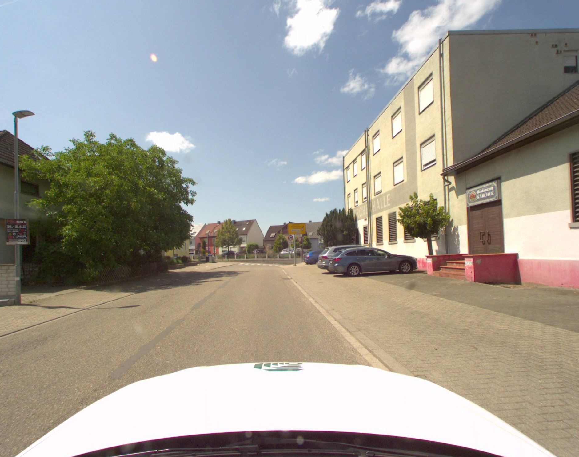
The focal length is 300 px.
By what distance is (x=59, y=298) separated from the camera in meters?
10.9

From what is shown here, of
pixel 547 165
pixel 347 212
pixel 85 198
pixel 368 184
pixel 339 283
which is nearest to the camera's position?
pixel 547 165

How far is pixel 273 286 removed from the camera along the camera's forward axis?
41.9ft

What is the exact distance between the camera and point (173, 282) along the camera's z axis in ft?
56.6

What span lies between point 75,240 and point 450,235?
60.8 ft

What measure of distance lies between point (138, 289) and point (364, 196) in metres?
20.6

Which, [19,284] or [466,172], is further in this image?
[466,172]

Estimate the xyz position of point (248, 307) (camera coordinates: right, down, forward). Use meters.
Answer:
(-1.16, 2.15, 8.02)

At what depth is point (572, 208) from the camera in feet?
30.9

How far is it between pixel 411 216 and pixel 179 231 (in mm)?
15588

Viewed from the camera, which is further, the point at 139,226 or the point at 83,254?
the point at 139,226

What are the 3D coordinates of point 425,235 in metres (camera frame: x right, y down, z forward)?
(6.63, 0.37, 14.97)

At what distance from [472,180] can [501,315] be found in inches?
358

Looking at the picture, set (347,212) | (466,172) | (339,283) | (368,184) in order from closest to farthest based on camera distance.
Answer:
(339,283)
(466,172)
(368,184)
(347,212)

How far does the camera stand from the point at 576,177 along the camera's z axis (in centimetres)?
933

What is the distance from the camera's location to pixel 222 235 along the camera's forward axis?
67.9 meters

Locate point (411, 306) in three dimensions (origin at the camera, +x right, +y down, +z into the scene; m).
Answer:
(3.01, 1.92, 7.45)

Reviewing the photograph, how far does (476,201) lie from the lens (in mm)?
13330

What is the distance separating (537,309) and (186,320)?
25.1 feet

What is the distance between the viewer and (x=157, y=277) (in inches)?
782

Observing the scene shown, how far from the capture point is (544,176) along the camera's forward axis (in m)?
10.3

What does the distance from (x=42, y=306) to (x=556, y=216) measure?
55.0 ft
